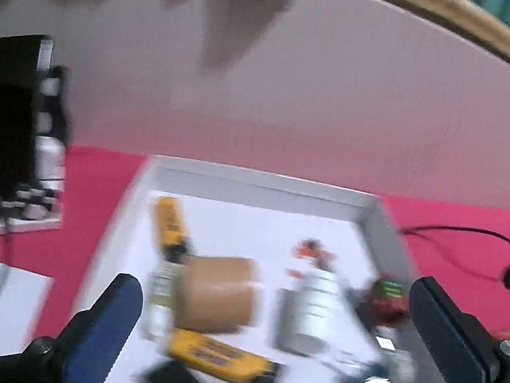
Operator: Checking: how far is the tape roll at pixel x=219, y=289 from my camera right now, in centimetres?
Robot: 19.9 centimetres
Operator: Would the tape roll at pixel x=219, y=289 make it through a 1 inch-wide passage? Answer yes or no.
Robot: No
